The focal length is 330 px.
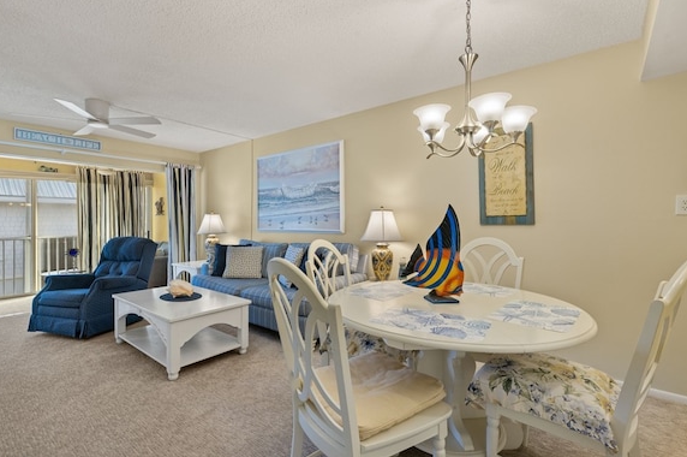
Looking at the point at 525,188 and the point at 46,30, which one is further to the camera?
the point at 525,188

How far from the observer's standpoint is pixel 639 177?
2214 mm

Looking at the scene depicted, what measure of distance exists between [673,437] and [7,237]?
24.5 ft

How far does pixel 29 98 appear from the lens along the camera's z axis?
2907 mm

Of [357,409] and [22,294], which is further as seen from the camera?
[22,294]

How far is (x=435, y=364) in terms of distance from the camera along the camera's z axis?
5.40 ft

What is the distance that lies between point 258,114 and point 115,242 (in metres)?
2.32

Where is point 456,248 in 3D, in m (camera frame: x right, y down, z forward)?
(0.53, 0.09, 1.58)

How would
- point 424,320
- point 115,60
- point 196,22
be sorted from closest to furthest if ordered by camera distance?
point 424,320, point 196,22, point 115,60

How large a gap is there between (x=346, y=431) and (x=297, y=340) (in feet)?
1.03

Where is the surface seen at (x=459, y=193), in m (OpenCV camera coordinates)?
(1.01, -0.31, 2.91)

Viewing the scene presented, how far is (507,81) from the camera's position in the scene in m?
2.66

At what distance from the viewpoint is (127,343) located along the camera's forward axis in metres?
2.90

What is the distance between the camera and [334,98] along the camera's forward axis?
3130 millimetres

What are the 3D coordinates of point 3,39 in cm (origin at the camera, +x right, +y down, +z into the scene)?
(-219, -121, 199)

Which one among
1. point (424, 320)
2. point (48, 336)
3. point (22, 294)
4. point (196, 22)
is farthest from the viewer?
point (22, 294)

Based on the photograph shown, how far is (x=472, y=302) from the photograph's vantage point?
65.2 inches

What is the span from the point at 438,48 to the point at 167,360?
9.53ft

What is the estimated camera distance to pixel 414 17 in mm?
1905

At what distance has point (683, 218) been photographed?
2109 mm

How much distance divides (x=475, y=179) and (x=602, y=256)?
1024 millimetres

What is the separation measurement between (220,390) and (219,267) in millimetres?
1990
